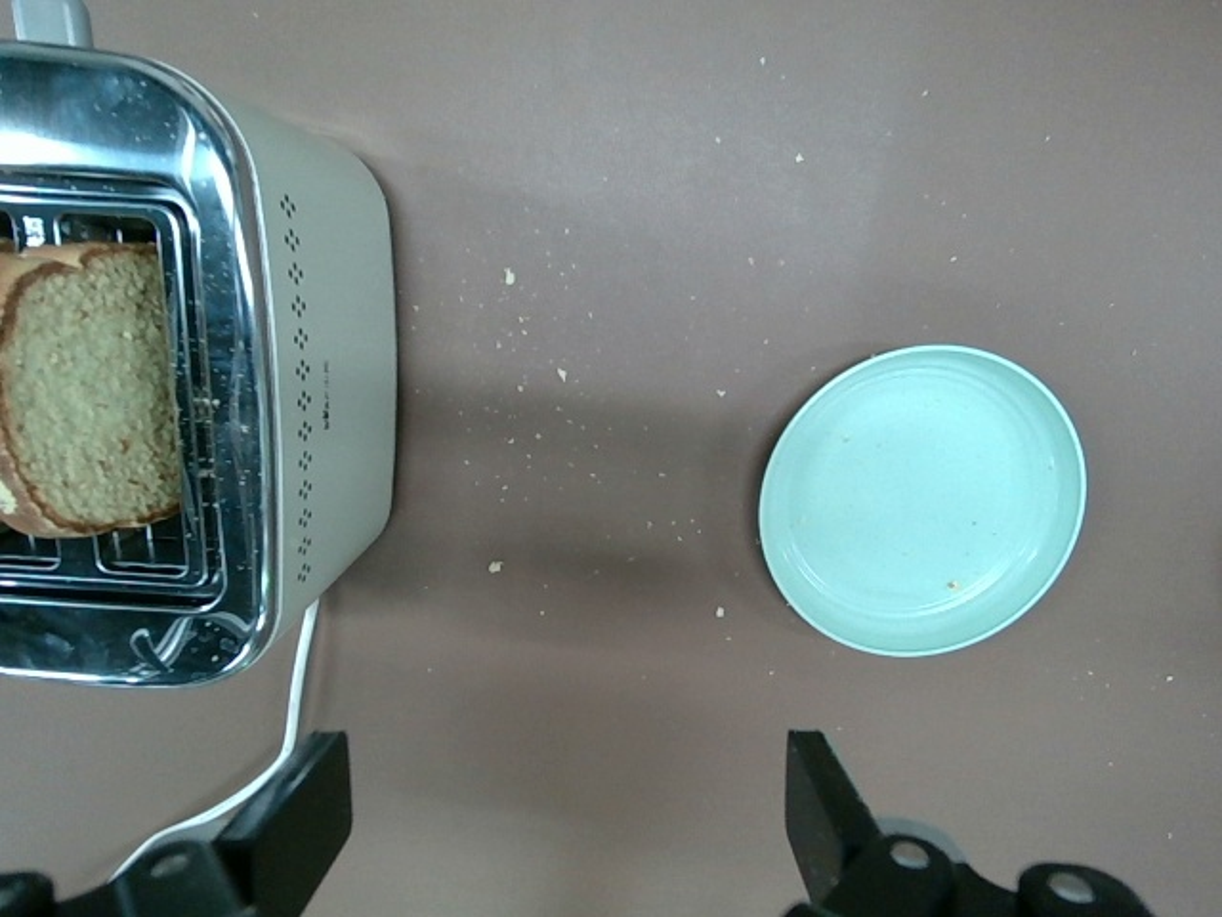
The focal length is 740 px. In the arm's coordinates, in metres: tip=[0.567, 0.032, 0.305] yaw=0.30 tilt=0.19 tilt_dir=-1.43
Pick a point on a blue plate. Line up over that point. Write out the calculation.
Blue plate: pixel (923, 501)
Where the gripper would land: (615, 432)
Gap right in the image: about 0.194 m
Gap up in the image: about -0.045 m
Image right, in the arm's axes = (cos(yaw), sin(yaw)) = (cos(0.30), sin(0.30)) = (0.955, 0.296)
Image up, in the arm's axes = (-sin(yaw), cos(yaw)) = (-0.296, 0.955)
Move = gap right * image right + gap up * image up = 0.194 * (0.955, 0.296) + (-0.045) * (-0.296, 0.955) = (0.199, 0.014) m
Target = tip + move = (0.567, 0.032) + (0.199, 0.014) = (0.766, 0.046) m
Distance to move = sqrt(0.199^2 + 0.014^2) = 0.199 m
Lined up already (within 0.02 m)? 0.199 >= 0.02, so no
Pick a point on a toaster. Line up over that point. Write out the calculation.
Toaster: pixel (264, 220)
Where the gripper would land: (615, 432)
Gap right in the image: about -0.123 m
Gap up in the image: about 0.121 m
Image right, in the arm's axes = (cos(yaw), sin(yaw)) = (cos(0.30), sin(0.30)) = (0.955, 0.296)
Image up, in the arm's axes = (-sin(yaw), cos(yaw)) = (-0.296, 0.955)
Move = gap right * image right + gap up * image up = -0.123 * (0.955, 0.296) + 0.121 * (-0.296, 0.955) = (-0.153, 0.079) m
Target = tip + move = (0.567, 0.032) + (-0.153, 0.079) = (0.414, 0.111) m
Distance to move = sqrt((-0.153)^2 + 0.079^2) = 0.172 m
Lined up already (within 0.02 m)? 0.172 >= 0.02, so no
